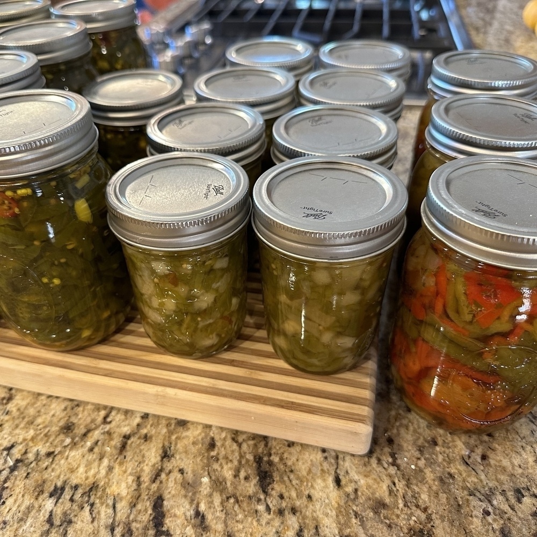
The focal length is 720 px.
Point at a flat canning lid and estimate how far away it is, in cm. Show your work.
Position in the image: (329, 208)
Edges: (254, 206), (404, 210)
Size in the image = sqrt((404 - 254)**2 + (210 - 206)**2) = 150 px
Real size ~ 7.3 cm
Distance = focal length * real size / size in the image = 720 * 7.3 / 150 = 35.0 cm
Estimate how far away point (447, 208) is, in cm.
31.9
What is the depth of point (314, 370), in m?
0.38
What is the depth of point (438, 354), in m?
0.35
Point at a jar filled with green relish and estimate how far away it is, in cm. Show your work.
Position in the image: (325, 256)
Edges: (316, 372), (333, 157)
Size in the image = sqrt((333 - 316)**2 + (372 - 157)**2) = 216 px
Real size ~ 10.7 cm
Distance = focal length * real size / size in the image = 720 * 10.7 / 216 = 35.7 cm
